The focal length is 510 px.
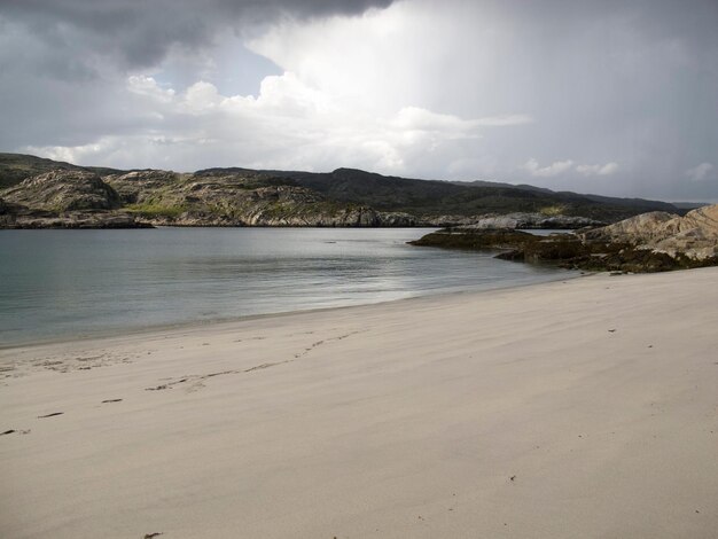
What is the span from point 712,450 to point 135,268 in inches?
1627

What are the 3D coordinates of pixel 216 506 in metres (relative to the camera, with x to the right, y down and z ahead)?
(-0.96, 1.60, 3.44)

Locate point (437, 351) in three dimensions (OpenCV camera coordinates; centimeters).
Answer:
(127, 133, 826)

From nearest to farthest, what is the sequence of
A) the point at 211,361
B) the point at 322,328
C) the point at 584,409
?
the point at 584,409
the point at 211,361
the point at 322,328

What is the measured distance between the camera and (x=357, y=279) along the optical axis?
3259 centimetres

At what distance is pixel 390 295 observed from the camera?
2442cm

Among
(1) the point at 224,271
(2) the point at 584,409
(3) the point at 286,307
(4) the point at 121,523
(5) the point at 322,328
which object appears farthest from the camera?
(1) the point at 224,271

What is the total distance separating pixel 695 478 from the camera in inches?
139

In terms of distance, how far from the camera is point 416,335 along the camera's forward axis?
1018cm

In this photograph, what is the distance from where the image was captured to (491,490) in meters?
3.49

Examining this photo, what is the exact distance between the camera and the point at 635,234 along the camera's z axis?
52.0m

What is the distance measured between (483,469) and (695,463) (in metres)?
1.55

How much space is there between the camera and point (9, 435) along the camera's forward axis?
5172 mm

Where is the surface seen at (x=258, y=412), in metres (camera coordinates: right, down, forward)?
(-1.07, 1.52, 5.43)

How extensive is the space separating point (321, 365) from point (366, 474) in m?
4.07

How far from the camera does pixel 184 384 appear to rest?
7.09 meters

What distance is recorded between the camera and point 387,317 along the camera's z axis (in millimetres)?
14750

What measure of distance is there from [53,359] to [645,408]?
426 inches

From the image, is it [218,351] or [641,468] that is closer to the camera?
[641,468]

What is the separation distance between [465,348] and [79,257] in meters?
52.7

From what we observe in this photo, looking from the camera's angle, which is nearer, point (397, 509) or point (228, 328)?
point (397, 509)

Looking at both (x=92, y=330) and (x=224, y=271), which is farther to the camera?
(x=224, y=271)

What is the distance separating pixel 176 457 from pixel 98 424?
1.55m
